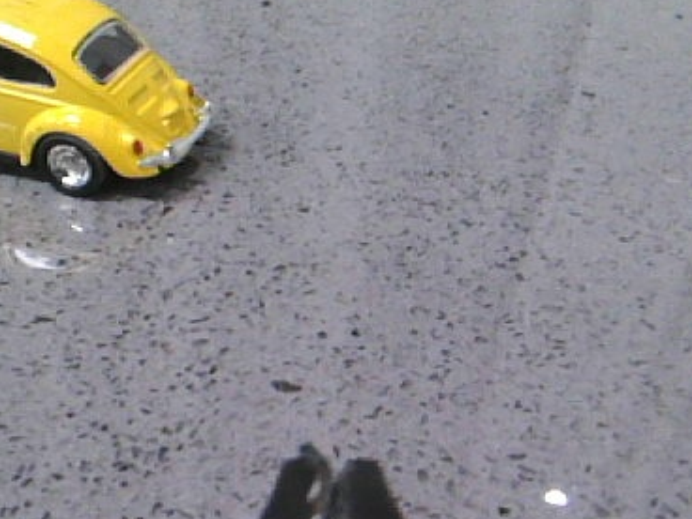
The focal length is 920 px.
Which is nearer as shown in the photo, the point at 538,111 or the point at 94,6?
the point at 94,6

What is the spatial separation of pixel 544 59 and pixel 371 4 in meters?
0.07

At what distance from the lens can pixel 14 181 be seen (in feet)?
0.80

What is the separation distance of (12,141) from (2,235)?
29mm

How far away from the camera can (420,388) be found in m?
0.19

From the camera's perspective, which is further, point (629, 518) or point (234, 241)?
point (234, 241)

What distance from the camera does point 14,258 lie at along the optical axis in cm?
21.6

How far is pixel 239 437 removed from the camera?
0.18 m

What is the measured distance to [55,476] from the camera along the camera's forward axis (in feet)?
0.55

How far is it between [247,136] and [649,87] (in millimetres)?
149

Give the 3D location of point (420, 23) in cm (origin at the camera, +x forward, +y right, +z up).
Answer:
(35.5, 2.8, 9.0)

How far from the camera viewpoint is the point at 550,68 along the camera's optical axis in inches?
13.10

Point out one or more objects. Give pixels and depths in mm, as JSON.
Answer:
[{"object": "beetle", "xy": [4, 78], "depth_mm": 232}]

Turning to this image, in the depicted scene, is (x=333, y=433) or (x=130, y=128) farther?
(x=130, y=128)

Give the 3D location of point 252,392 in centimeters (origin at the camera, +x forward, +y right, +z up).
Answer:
(18.8, -1.9, -2.7)

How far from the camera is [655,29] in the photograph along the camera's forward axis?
1.220 feet

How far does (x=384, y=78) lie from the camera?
0.31m

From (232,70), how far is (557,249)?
0.13 m
